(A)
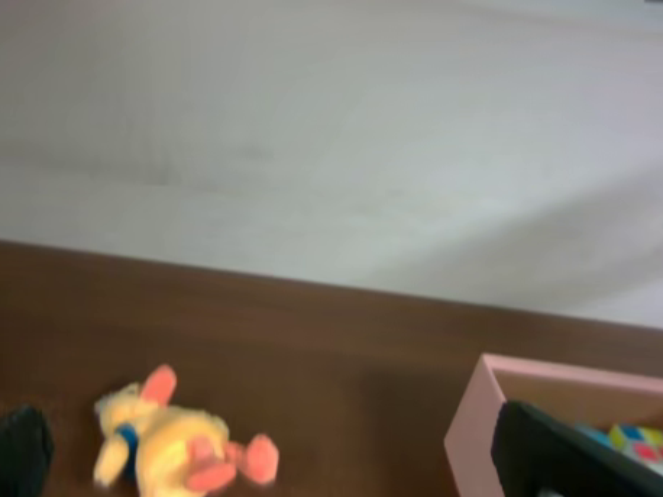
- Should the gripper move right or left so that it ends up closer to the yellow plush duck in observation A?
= left
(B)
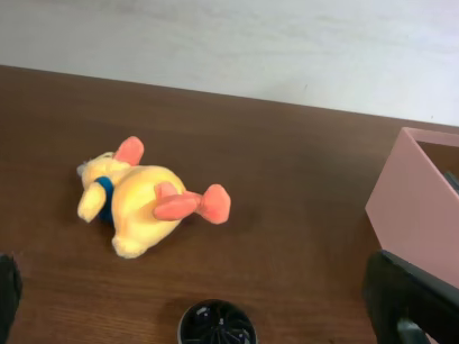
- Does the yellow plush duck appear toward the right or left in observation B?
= left
